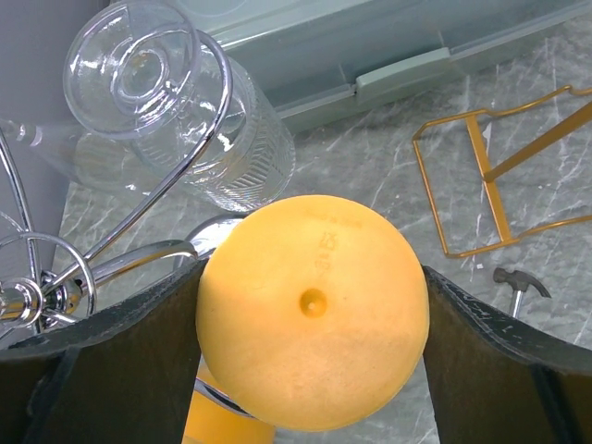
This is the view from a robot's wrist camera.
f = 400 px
<question>In this picture, how far from the camera is the surface at x=282, y=343?</question>
<answer>11.9 cm.</answer>
<question>Estimate depth: the surface at x=482, y=184.</question>
<answer>46.4 cm.</answer>
<question>Would you say the surface at x=278, y=32 or the surface at x=348, y=84 is farther from the camera?</question>
<answer>The surface at x=348, y=84.</answer>
<question>Quick check: how far is the surface at x=282, y=343 from the surface at x=482, y=184?</question>
<answer>42.2 cm.</answer>
